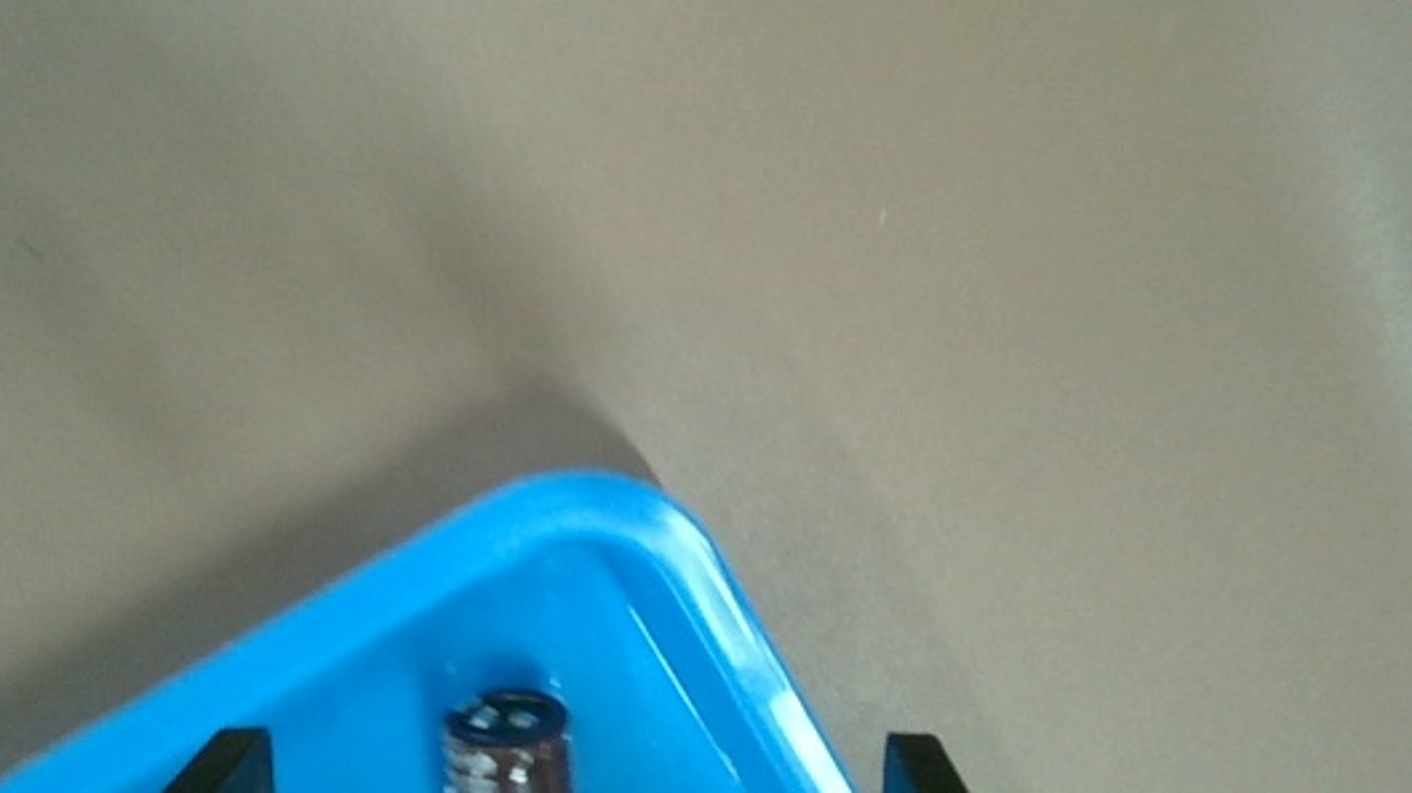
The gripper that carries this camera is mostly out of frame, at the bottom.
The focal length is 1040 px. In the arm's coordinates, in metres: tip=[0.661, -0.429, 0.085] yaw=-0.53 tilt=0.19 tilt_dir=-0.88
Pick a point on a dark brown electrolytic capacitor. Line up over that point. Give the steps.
Dark brown electrolytic capacitor: pixel (508, 754)
Going straight down, the gripper lands at: (535, 601)
Gap right in the picture: about -0.008 m
Gap up in the picture: about -0.031 m
Picture right, in the arm's axes = (cos(yaw), sin(yaw)) = (cos(-0.53), sin(-0.53)) = (0.863, -0.506)
Picture up, in the arm's axes = (-sin(yaw), cos(yaw)) = (0.506, 0.863)
Move = gap right * picture right + gap up * picture up = -0.008 * (0.863, -0.506) + (-0.031) * (0.506, 0.863) = (-0.023, -0.023) m
Target = tip + move = (0.661, -0.429) + (-0.023, -0.023) = (0.638, -0.452) m
Distance to move = sqrt((-0.023)^2 + (-0.023)^2) = 0.033 m
Lined up to begin with (within 0.02 m)? 0.033 >= 0.02, so no
